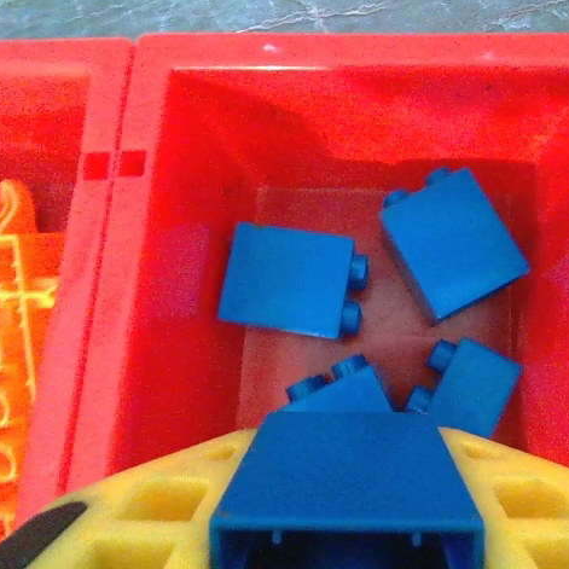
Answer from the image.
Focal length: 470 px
Operator: An arrow in the image starts at the blue lego @ (456,251) and ends at the blue brick @ (329,491). Ignoring vertical movement, which way does it point, right or left? Format: JSON
Robot: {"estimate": "left"}
Operator: With two side-by-side cameras at this spot, which would have the bigger pixel offset between views: the blue brick @ (329,491) or the blue lego @ (456,251)? Format: JSON
Robot: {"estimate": "the blue brick"}
Operator: Does the blue brick @ (329,491) miss out on being the less distant of it and the blue lego @ (456,251) from the lens? Format: JSON
Robot: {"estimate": "no"}
Operator: Sweeping a sheet leftward across the whole view, which ends up covered last: the blue lego @ (456,251) or the blue brick @ (329,491)? Format: JSON
Robot: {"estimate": "the blue brick"}
Operator: If pixels are streamed from the bottom row upward, does the blue brick @ (329,491) arrive before the blue lego @ (456,251)? Format: JSON
Robot: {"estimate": "yes"}
